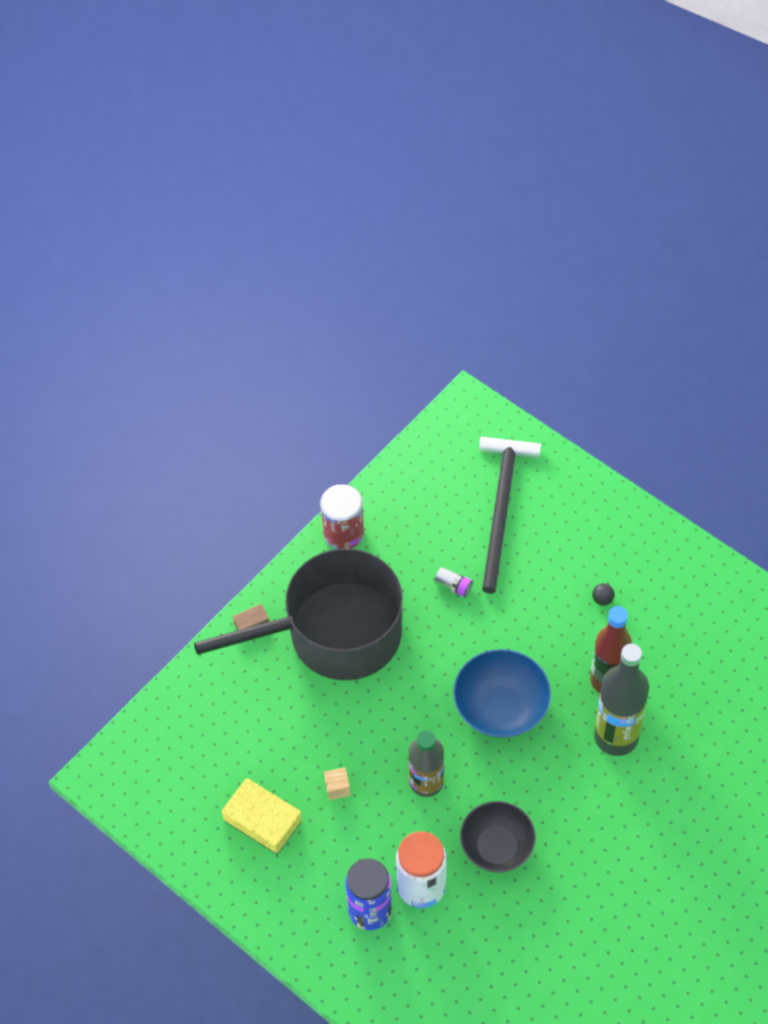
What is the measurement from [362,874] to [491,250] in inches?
87.85

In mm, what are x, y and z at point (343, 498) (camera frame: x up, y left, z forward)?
(24, 71, 3426)

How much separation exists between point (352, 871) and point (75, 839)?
3.955 feet

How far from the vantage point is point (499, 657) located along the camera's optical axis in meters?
3.337

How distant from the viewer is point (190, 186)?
500.4 cm

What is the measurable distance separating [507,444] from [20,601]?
1.346 m

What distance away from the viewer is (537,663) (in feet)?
10.873

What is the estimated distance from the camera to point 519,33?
526.4 centimetres

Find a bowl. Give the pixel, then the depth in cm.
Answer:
(502,693), 333.7 cm

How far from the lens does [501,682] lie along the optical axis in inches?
131.76

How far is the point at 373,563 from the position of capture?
3377 mm

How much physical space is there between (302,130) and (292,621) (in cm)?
215.4

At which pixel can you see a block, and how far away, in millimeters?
[337, 783], 3222 millimeters

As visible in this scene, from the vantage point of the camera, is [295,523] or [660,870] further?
[295,523]

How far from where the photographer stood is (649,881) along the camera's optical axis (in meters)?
3.158

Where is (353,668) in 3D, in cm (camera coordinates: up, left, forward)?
(-26.6, 5.2, 332.2)

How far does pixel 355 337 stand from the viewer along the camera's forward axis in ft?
15.546

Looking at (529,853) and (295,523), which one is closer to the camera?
(529,853)

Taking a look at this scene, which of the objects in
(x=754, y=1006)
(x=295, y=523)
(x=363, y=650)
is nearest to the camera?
(x=754, y=1006)
